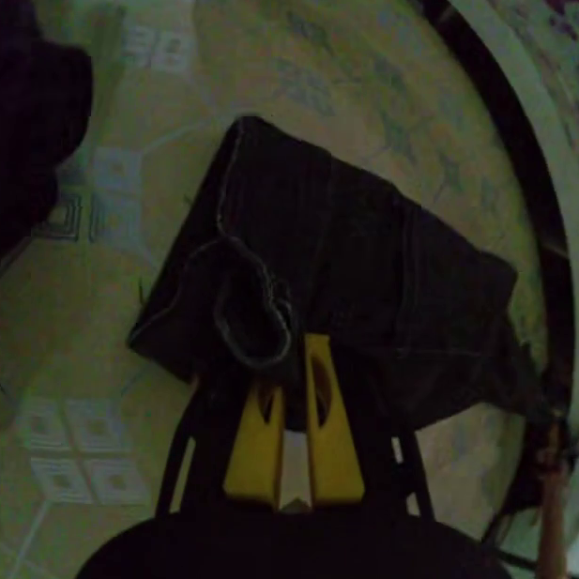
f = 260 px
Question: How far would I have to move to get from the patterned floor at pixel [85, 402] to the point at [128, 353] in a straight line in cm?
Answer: around 4.6 cm

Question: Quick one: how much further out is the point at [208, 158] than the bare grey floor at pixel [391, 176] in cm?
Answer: bare grey floor not visible

